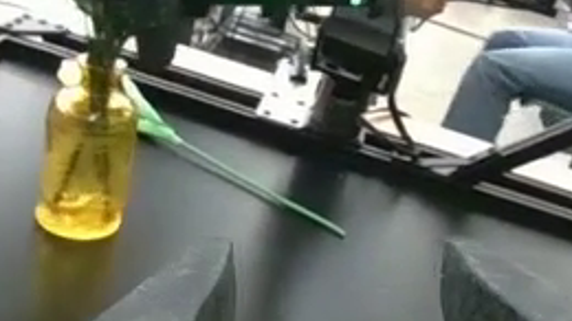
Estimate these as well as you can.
A gripper closing on the yellow vase at pixel (89, 155) needs an opening of about 2.3 inches.
Measured from the camera, the yellow vase at pixel (89, 155) is 19.1 inches away.
